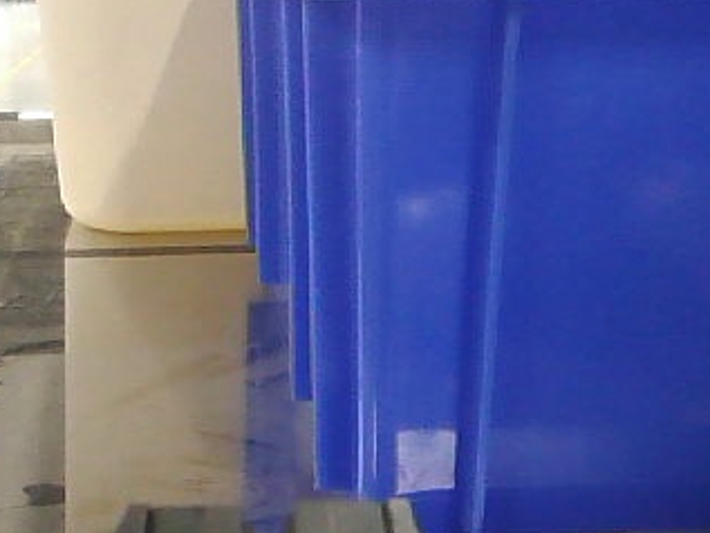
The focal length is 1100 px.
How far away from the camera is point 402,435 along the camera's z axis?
0.943 feet

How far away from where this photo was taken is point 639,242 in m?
0.28

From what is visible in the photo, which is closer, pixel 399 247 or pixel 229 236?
pixel 399 247

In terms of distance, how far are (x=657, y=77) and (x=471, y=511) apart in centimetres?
11.8

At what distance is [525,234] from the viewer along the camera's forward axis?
0.28 m

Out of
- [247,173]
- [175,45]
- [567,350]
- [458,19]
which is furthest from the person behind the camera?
[175,45]

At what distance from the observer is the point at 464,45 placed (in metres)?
0.26

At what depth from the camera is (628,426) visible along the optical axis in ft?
0.96

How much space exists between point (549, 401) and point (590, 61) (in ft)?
0.28

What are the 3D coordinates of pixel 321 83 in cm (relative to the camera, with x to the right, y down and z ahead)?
(-0.9, -4.5, 27.4)

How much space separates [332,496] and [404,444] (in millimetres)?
68

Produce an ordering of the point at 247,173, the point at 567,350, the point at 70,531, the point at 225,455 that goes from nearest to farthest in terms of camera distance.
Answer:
the point at 567,350 < the point at 70,531 < the point at 225,455 < the point at 247,173

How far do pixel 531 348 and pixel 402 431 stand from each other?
1.55 inches

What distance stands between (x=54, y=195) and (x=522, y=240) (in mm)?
501

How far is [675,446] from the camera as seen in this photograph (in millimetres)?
297

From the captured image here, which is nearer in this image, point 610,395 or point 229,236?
point 610,395

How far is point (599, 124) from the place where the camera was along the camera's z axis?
270 mm

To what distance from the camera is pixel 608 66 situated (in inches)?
10.45

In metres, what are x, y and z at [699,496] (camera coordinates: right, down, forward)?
(0.091, 0.062, 0.302)

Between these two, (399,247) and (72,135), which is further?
(72,135)

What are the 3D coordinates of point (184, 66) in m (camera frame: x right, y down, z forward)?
(-0.093, -0.109, 0.596)

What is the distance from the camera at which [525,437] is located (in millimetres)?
290

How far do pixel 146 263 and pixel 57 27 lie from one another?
0.456 feet
